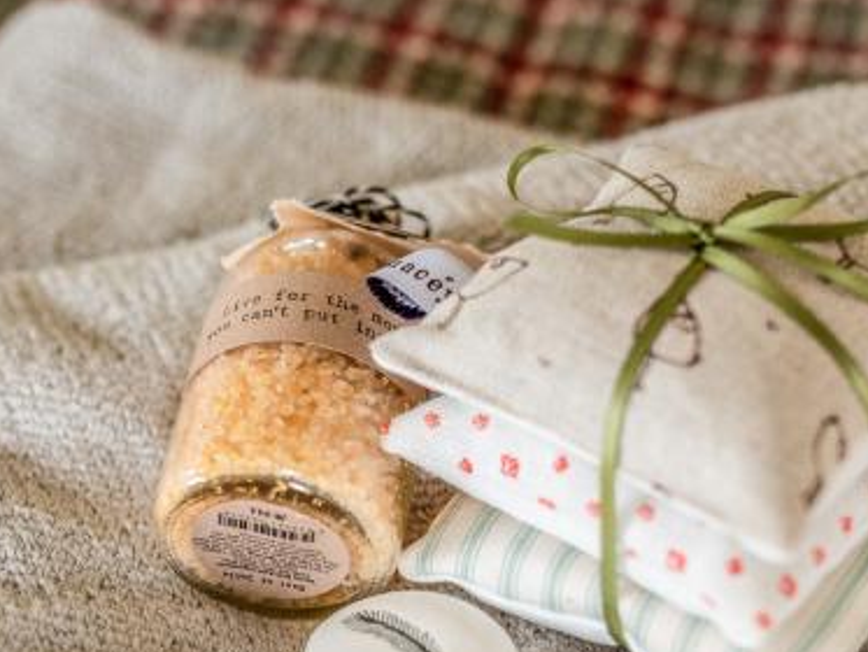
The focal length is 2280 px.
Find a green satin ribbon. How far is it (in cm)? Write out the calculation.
Position in the image: (731, 261)
Edge pixels: (624, 643), (713, 224)
Size in the image = sqrt((713 - 624)**2 + (643 - 224)**2) = 428 px
Real size ~ 7.8 cm
Depth = focal length * real size / size in the image = 2280 * 7.8 / 428 = 41.6 cm
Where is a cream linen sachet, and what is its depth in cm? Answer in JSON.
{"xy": [708, 364], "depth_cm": 39.7}
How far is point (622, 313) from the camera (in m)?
0.41
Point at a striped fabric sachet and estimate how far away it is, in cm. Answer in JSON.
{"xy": [689, 641], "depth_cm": 41.2}
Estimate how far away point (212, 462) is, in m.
0.43
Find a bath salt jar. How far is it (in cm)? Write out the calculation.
Position in the image: (299, 415)
Edge pixels: (247, 606), (354, 220)
Size in the image = sqrt((354 - 247)**2 + (606 - 220)**2) = 401 px
Real size ~ 7.8 cm
Depth = focal length * real size / size in the image = 2280 * 7.8 / 401 = 44.3 cm
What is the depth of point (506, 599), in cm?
43.6
